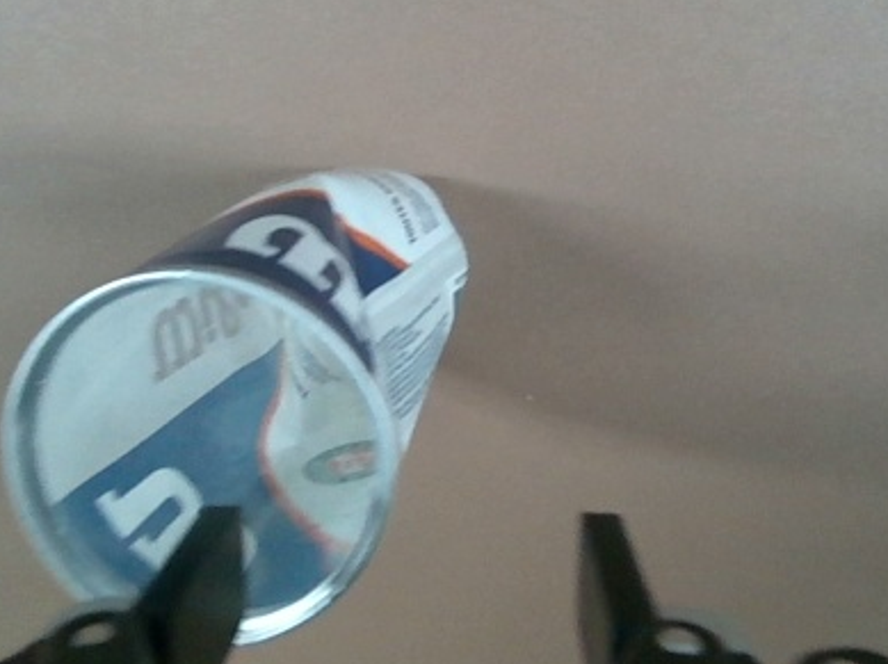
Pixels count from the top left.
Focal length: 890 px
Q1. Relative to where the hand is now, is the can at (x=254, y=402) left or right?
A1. left

